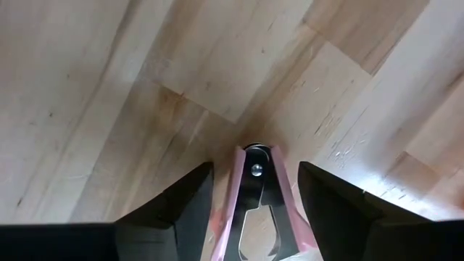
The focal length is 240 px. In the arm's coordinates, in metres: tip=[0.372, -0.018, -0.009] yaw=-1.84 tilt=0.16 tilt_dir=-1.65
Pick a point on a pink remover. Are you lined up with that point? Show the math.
Pink remover: at (255, 206)
Spot straight below the gripper: (259, 170)
Gap right in the image: about -0.004 m
Gap up in the image: about -0.012 m
Image right, in the arm's axes = (cos(yaw), sin(yaw)) = (cos(-1.84), sin(-1.84)) = (-0.266, -0.964)
Image up, in the arm's axes = (-sin(yaw), cos(yaw)) = (0.964, -0.266)
Move = gap right * image right + gap up * image up = -0.004 * (-0.266, -0.964) + (-0.012) * (0.964, -0.266) = (-0.011, 0.007) m
New position = tip + move = (0.372, -0.018) + (-0.011, 0.007) = (0.361, -0.011) m
Length of the move = sqrt((-0.011)^2 + 0.007^2) = 0.013 m
Lined up (within 0.02 m)? 0.013 < 0.02, so yes
